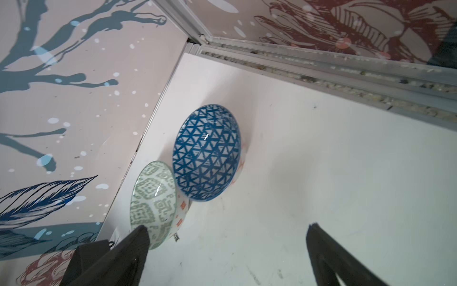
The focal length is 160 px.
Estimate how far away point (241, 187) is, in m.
0.23
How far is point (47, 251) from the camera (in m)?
0.42
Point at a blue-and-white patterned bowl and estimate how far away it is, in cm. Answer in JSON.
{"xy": [207, 150], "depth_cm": 24.0}
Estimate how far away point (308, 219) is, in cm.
17.3
